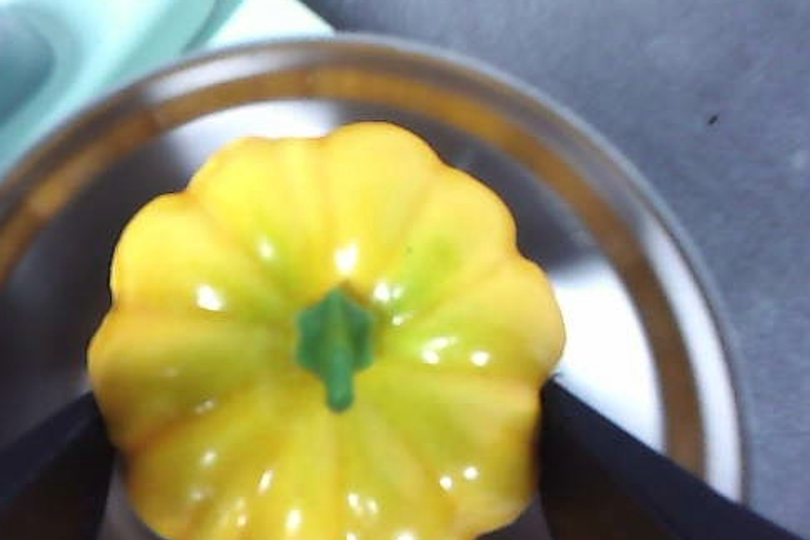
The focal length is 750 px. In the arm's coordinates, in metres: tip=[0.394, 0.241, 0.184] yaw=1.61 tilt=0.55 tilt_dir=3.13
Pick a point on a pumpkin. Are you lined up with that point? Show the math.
Pumpkin: pixel (330, 364)
Going straight down, the gripper lands at: (325, 408)
Gap right in the image ≈ -0.001 m
Gap up in the image ≈ 0.007 m
Image right, in the arm's axes = (cos(yaw), sin(yaw)) = (cos(1.61), sin(1.61)) = (-0.039, 0.999)
Image up, in the arm's axes = (-sin(yaw), cos(yaw)) = (-0.999, -0.039)
Move = gap right × image right + gap up × image up = -0.001 × (-0.039, 0.999) + 0.007 × (-0.999, -0.039) = (-0.007, -0.001) m
New position = tip + move = (0.394, 0.241) + (-0.007, -0.001) = (0.387, 0.240) m
Length of the move = √((-0.007)² + (-0.001)²) = 0.007 m
Lined up (within 0.02 m)? 0.007 < 0.02, so yes
